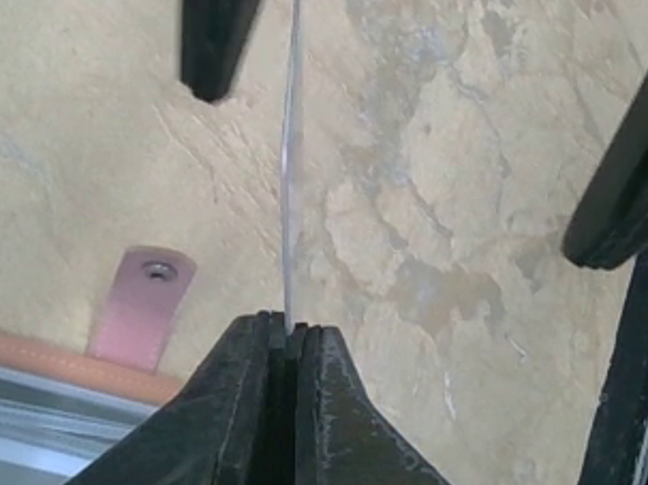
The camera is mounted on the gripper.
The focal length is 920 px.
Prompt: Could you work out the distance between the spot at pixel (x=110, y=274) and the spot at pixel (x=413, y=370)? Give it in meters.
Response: 0.112 meters

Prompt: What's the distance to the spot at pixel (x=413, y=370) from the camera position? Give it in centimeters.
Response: 33.2 centimeters

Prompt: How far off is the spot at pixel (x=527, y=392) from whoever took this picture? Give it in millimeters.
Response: 348 millimeters

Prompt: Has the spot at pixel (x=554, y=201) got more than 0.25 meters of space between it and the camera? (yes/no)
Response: yes

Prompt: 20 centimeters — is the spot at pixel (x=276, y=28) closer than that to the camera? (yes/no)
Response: no

